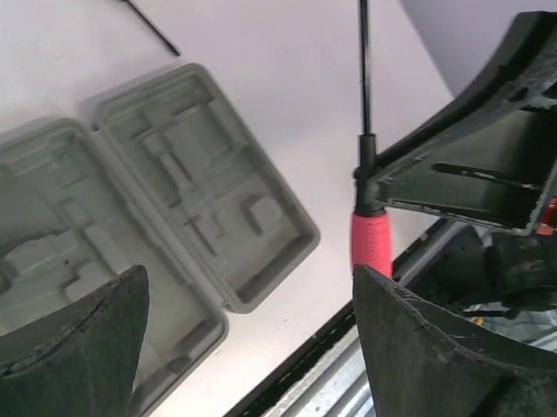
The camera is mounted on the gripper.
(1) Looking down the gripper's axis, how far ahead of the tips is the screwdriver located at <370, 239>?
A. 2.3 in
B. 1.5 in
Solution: A. 2.3 in
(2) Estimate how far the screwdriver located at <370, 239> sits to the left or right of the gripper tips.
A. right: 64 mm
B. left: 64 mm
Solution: A. right: 64 mm
